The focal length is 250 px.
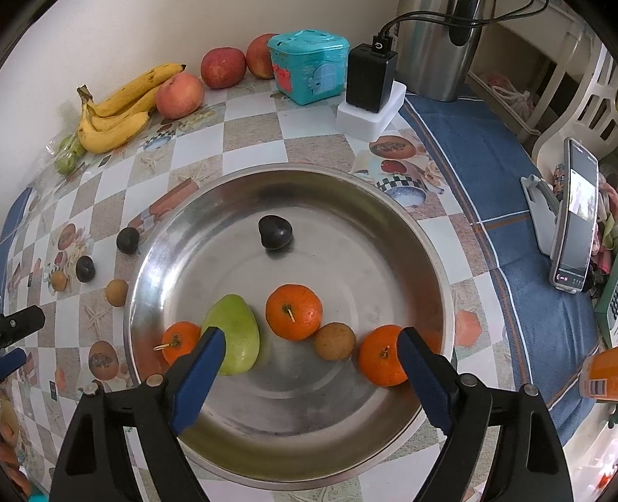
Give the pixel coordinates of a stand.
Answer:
(539,217)

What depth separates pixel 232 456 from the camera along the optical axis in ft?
0.378

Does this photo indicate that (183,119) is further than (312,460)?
Yes

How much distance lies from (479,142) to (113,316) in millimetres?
475

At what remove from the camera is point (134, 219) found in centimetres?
21.9

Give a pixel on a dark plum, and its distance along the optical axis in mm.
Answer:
[275, 232], 181 mm

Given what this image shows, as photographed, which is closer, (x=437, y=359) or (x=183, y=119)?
(x=437, y=359)

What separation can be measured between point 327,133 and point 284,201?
10.8 centimetres

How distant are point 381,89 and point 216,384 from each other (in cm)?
29.1

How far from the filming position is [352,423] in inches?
5.43

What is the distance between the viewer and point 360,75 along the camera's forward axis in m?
0.186

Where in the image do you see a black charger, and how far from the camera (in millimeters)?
(371,75), 180 millimeters

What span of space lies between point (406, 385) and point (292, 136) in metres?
0.254

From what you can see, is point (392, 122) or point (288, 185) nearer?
point (288, 185)

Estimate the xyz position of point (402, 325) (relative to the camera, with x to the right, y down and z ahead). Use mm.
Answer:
(67, 53, 162)

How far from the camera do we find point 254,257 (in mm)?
194

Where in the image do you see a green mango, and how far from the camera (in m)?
(235, 337), 0.137 m

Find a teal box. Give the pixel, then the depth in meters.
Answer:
(309,67), 0.221 meters

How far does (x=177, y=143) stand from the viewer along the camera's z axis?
258mm

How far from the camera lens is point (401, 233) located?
169mm

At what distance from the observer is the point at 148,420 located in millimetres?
46

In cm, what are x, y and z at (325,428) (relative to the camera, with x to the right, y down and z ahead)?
(1.1, 12.4, 13.9)

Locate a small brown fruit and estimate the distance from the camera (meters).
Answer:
(335, 342), 0.145 meters
